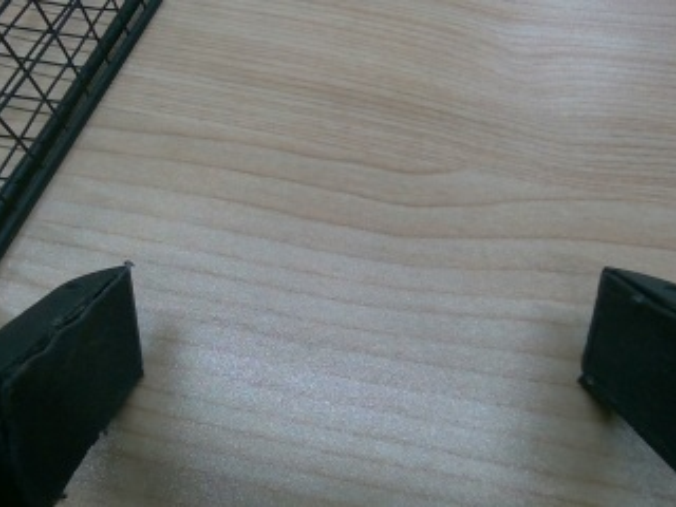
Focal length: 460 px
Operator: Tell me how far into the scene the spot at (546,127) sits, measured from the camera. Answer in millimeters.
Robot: 126
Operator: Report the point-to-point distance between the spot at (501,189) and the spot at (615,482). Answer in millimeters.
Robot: 67
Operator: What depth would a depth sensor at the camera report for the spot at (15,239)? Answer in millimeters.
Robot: 107
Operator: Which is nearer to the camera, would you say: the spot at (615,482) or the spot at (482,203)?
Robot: spot at (615,482)
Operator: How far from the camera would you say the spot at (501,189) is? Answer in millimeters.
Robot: 117
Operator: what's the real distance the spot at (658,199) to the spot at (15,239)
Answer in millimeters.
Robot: 158
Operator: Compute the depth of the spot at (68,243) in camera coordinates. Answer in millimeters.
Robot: 106
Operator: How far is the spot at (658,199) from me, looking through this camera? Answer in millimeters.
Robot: 117
